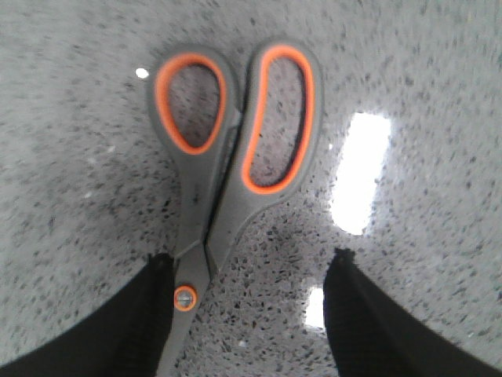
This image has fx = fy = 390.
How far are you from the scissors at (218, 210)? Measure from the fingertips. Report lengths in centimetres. Estimated at 5.7 centimetres.
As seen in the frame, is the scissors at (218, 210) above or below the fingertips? The scissors at (218, 210) appears above the fingertips in the frame.
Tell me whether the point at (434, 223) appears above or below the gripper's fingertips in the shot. In the shot, the point at (434, 223) is above the gripper's fingertips.
